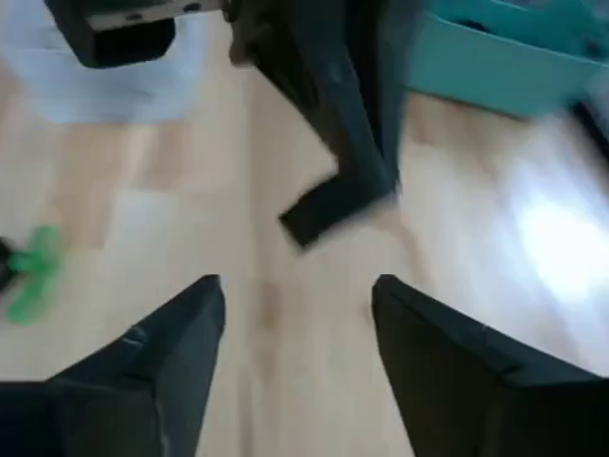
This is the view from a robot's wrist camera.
I can touch the teal basket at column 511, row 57 with my fingertips by moving 20 centimeters right, 7 centimeters up and 29 centimeters forward.
